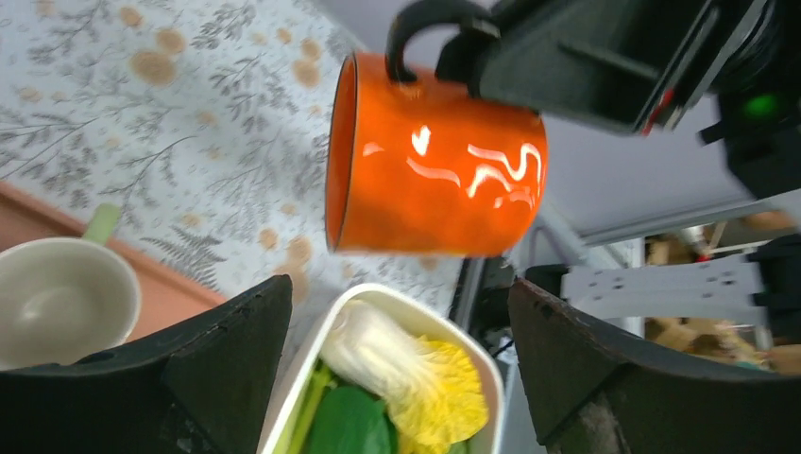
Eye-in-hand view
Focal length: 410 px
### How far off are the gripper fingertips from the tray @ 176,298, in centimeters? Use a full sentence.
The gap between the jaw tips and the tray @ 176,298 is about 29.9 centimetres.

### How far from the tips of my gripper is the orange mug, in centimeters? Use a full sentence.
The gap from the gripper tips to the orange mug is around 5.0 centimetres.

